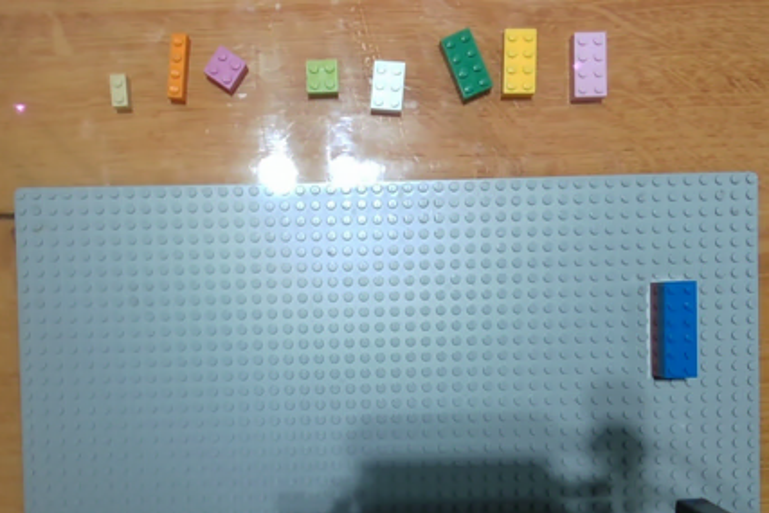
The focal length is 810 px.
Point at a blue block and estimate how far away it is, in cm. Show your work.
Location: (674, 294)
Endpoints: (673, 281), (675, 378)
Apparent size = sqrt((675 - 673)^2 + (378 - 281)^2) = 97 px
Actual size ≈ 4.8 cm
Depth = focal length * actual size / apparent size = 810 * 4.8 / 97 = 40.1 cm
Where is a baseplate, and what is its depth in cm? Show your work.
Location: (350, 353)
Endpoints: (23, 418), (756, 397)
Apparent size = sqrt((756 - 23)^2 + (418 - 397)^2) = 733 px
Actual size ≈ 38.0 cm
Depth = focal length * actual size / apparent size = 810 * 38.0 / 733 = 42.0 cm
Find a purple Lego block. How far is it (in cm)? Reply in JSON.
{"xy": [226, 71], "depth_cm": 41.3}
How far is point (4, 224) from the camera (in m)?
0.425
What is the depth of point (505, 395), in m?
0.424
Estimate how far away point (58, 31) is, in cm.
42.3
